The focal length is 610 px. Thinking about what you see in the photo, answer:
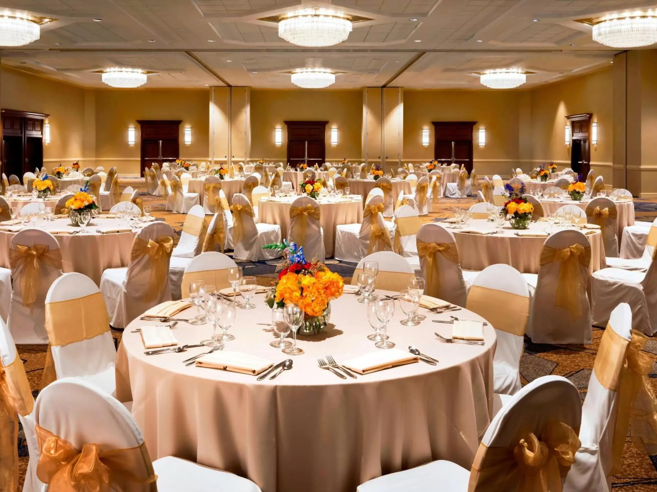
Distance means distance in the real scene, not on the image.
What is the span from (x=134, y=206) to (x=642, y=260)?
5.09 meters

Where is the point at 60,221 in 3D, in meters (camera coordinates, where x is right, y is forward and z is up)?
(-2.66, 5.95, 0.24)

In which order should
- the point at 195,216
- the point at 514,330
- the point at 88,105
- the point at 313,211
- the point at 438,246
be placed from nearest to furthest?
the point at 514,330, the point at 438,246, the point at 195,216, the point at 313,211, the point at 88,105

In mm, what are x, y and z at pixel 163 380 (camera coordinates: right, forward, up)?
(-574, 2091, -467)

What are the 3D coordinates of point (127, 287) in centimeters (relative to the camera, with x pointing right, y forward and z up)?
(-161, 480, -33)

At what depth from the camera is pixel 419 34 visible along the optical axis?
40.8ft

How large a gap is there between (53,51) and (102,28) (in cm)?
341

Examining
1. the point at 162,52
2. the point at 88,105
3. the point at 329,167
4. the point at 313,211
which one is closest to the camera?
the point at 313,211

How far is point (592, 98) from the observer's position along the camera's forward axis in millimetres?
19142

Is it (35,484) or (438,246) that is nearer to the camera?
(35,484)

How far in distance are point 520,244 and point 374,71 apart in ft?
45.5

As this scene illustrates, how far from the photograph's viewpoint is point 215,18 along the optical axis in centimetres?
1081

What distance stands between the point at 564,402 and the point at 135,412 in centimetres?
147

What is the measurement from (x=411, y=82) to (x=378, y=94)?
1671mm

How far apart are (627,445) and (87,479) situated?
9.29 feet

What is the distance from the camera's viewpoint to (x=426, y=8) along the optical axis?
1029 centimetres

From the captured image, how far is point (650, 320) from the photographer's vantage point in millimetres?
5166

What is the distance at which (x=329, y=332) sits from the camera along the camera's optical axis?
2550 millimetres

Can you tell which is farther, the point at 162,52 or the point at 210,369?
the point at 162,52

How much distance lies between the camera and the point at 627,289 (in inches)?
200

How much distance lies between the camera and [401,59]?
1573cm

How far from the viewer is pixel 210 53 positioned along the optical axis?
47.9ft
